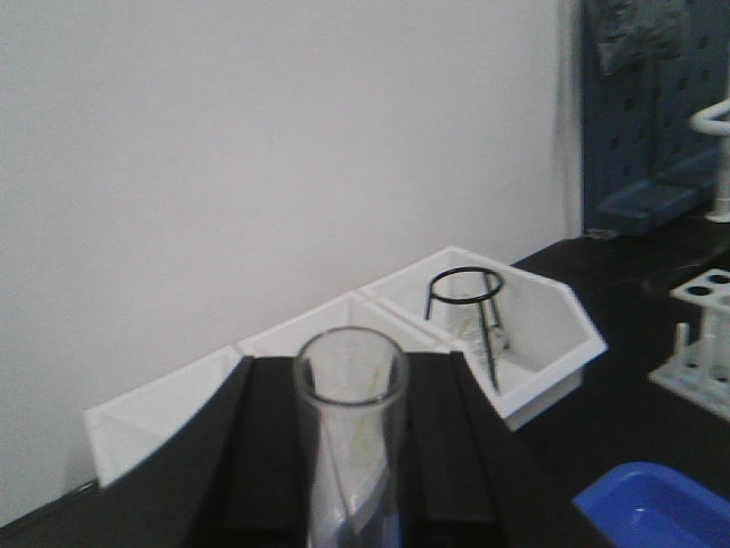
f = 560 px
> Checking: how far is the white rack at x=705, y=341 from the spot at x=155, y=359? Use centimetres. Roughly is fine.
58
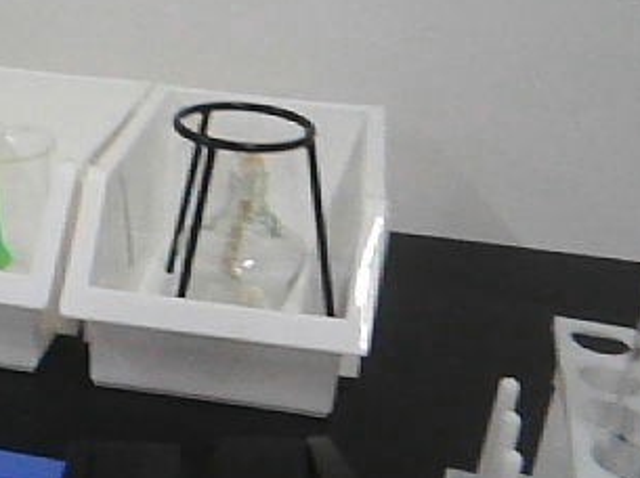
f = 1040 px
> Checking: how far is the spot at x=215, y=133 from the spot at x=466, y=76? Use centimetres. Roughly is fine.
21
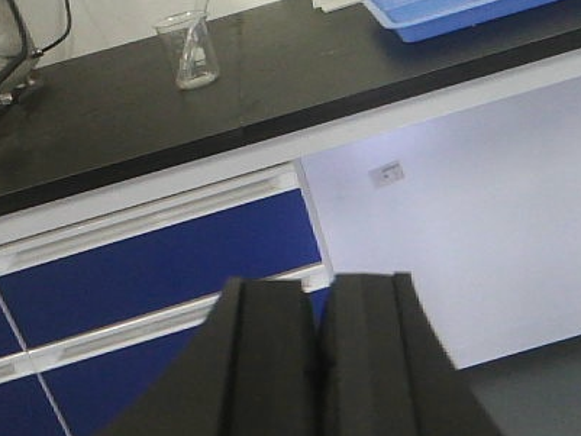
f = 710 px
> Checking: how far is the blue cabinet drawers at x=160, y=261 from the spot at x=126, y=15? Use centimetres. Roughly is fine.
76
